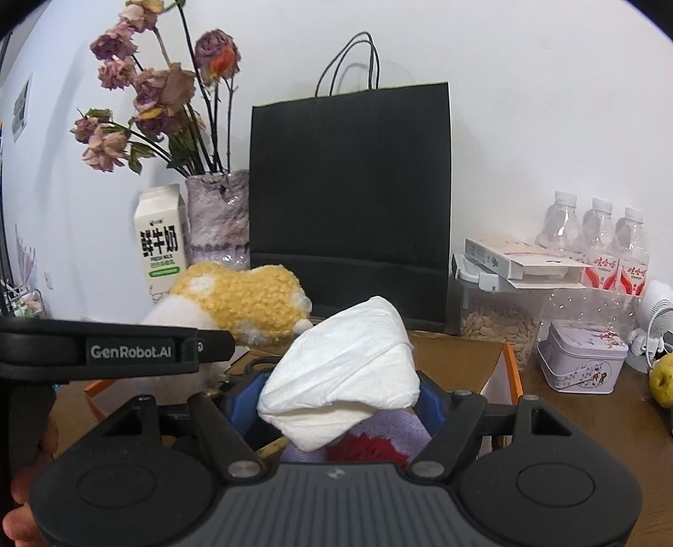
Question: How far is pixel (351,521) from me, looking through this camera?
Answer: 4.2 cm

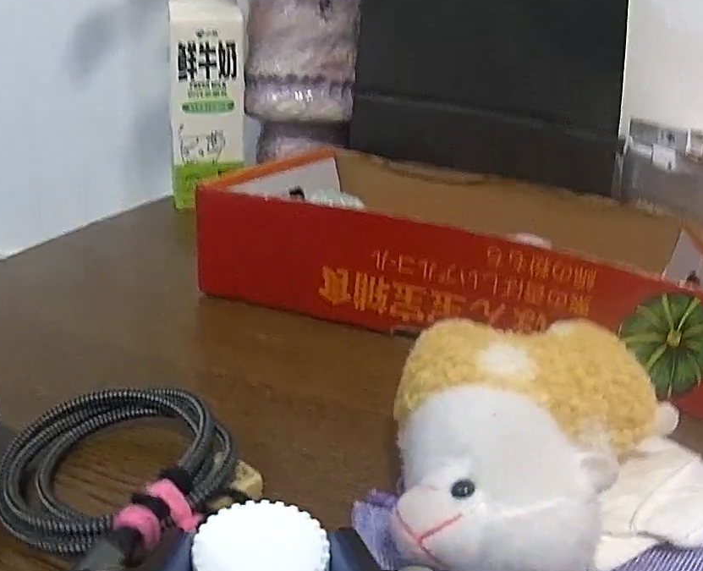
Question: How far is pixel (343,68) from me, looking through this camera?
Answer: 60.0 cm

